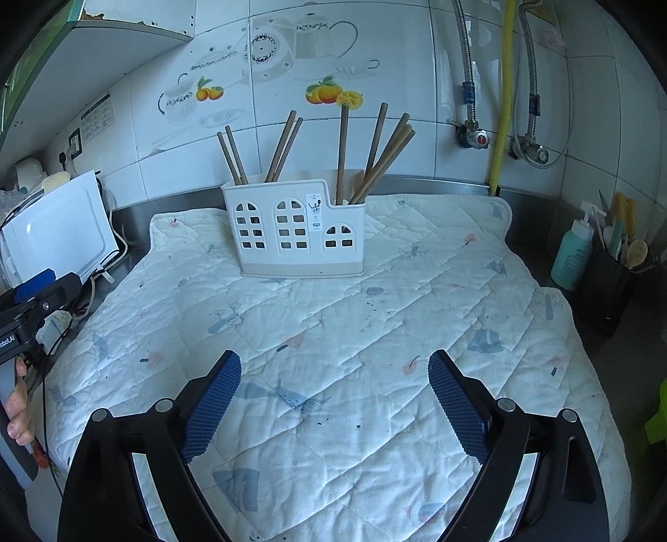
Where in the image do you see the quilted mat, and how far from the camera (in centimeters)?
(354, 333), 27.8 centimeters

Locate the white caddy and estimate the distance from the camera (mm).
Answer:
[294, 233], 336 mm

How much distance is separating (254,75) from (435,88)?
1.071 feet

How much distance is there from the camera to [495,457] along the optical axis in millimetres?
45

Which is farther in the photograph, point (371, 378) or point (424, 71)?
point (424, 71)

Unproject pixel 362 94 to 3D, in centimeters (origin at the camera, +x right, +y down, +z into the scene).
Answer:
(5.2, -32.9, 35.4)

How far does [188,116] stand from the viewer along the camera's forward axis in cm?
38.4

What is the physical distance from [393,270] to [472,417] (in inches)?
12.65

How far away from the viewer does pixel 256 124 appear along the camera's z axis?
0.399m

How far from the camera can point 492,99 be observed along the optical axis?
1.027 feet

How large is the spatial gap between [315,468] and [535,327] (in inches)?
11.63

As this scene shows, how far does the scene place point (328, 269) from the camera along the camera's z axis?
0.367 meters

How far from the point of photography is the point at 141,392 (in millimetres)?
206

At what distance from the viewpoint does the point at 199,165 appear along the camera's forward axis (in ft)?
1.478

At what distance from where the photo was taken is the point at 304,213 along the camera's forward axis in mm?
317

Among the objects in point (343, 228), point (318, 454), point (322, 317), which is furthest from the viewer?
point (343, 228)

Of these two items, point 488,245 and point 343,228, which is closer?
point 343,228

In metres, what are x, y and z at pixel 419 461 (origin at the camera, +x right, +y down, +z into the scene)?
(0.067, 0.139, 0.156)

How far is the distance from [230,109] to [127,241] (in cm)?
47.3
